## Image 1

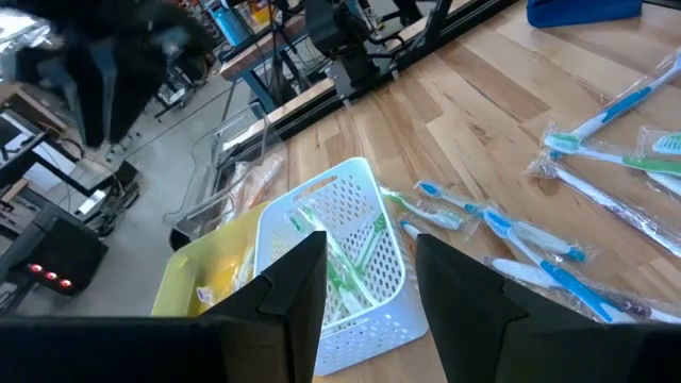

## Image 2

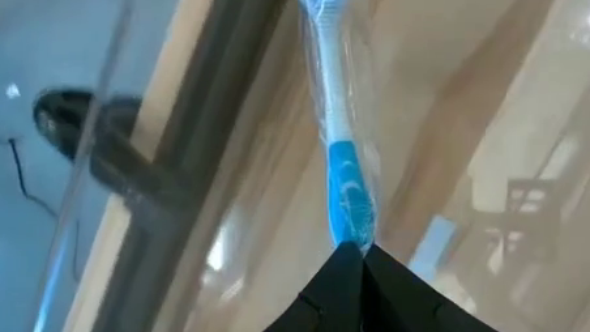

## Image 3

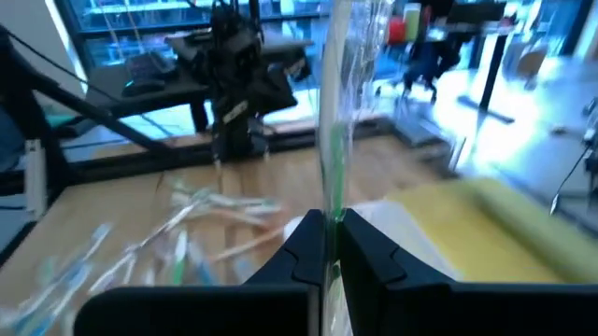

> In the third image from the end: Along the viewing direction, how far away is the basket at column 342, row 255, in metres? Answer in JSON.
{"value_m": 0.360}
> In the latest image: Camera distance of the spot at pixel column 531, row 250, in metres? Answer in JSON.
{"value_m": 0.409}
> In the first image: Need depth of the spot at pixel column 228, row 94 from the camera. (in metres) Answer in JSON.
{"value_m": 4.565}
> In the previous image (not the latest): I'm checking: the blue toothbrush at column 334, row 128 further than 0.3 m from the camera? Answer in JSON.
{"value": false}
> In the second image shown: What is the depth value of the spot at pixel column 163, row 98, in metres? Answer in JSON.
{"value_m": 0.161}
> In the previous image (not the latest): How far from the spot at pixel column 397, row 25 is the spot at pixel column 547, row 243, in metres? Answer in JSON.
{"value_m": 0.096}
